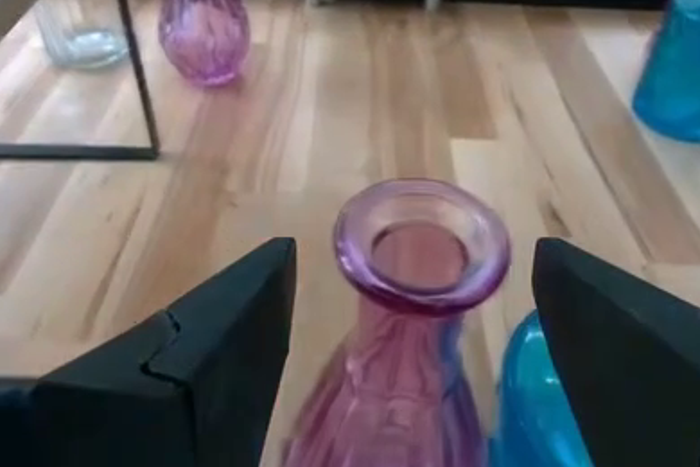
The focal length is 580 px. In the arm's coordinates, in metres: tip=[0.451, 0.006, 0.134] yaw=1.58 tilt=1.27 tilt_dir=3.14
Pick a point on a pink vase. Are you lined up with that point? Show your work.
Pink vase: at (205, 26)
Going straight down, the gripper lands at: (423, 265)
Offset right in the picture: about -0.115 m
Offset up in the picture: about 0.282 m
Picture right, in the arm's axes = (cos(yaw), sin(yaw)) = (cos(1.58), sin(1.58)) = (-0.009, 1.000)
Picture up, in the arm's axes = (-sin(yaw), cos(yaw)) = (-1.000, -0.009)
Move = offset right * picture right + offset up * picture up = -0.115 * (-0.009, 1.000) + 0.282 * (-1.000, -0.009) = (-0.281, -0.118) m
Goal = tip + move = (0.451, 0.006) + (-0.281, -0.118) = (0.170, -0.112) m
Distance to move = sqrt((-0.281)^2 + (-0.118)^2) = 0.305 m
Lined up (within 0.02 m)? 0.305 >= 0.02, so no
